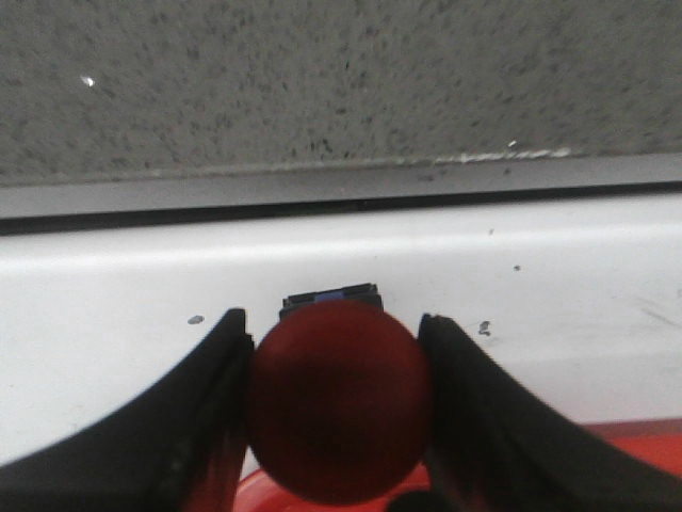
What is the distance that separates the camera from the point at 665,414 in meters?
0.242

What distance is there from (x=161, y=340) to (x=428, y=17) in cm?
18.9

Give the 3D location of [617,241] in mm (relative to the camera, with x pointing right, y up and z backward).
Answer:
(139, -5, -265)

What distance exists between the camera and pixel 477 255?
0.265 m

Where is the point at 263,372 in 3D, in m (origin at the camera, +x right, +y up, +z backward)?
(-0.015, -0.027, -0.101)

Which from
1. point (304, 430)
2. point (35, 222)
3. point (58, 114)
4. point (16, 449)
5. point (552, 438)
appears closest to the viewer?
point (552, 438)

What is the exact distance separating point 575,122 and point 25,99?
0.187 meters

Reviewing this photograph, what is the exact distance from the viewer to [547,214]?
0.269m

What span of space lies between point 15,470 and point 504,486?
6.3 centimetres

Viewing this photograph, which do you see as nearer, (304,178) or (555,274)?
(304,178)

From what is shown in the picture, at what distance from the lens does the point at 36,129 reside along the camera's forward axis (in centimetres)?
17.7

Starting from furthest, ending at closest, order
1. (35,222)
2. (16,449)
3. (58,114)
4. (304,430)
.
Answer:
(35,222) → (16,449) → (58,114) → (304,430)

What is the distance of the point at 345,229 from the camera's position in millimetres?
268

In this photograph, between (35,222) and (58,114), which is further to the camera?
(35,222)

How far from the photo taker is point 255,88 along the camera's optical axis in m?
0.180

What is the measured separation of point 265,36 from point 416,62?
5.3 centimetres

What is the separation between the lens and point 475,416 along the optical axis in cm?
8.3

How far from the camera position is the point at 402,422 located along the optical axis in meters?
0.097

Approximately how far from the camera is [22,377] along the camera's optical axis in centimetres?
25.2

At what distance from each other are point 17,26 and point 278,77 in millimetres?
93

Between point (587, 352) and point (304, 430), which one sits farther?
point (587, 352)

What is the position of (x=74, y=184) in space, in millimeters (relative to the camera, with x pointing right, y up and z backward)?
(-89, 16, -175)

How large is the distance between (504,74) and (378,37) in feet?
0.148
